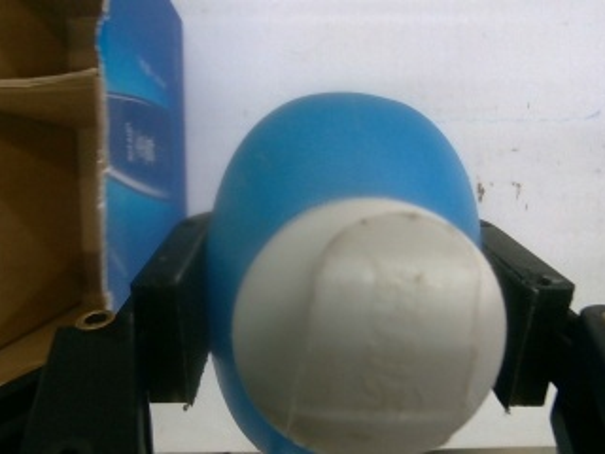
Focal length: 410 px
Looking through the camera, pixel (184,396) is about 7.7 centimeters away.
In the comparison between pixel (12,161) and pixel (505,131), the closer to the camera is pixel (12,161).
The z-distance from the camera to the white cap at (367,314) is 6.0 centimeters.
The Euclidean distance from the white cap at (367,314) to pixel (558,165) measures 37.8 centimeters.
